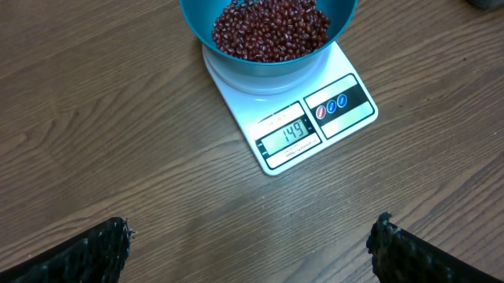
<question>left or right to line up w/ the bowl at [268, 67]?</question>
<answer>right</answer>
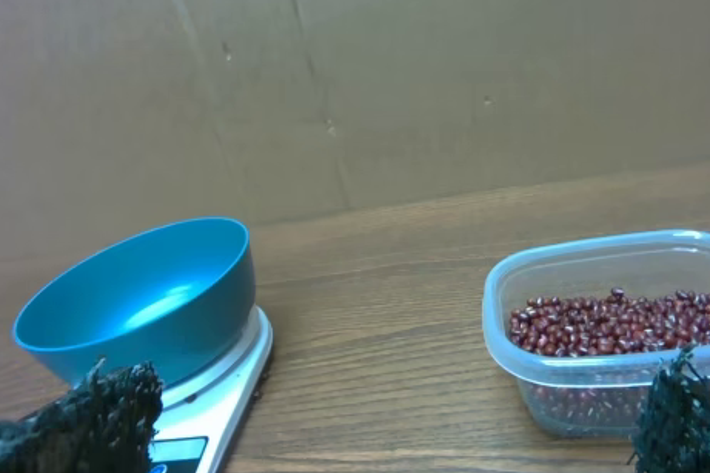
<question>left or right to line up w/ the white scale at [210, 421]?</question>
<answer>left</answer>
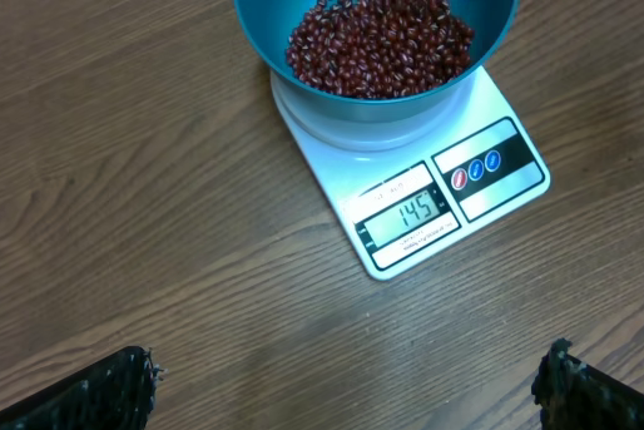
<question>left or right to line up w/ the scale at [331, 188]?</question>
<answer>left</answer>
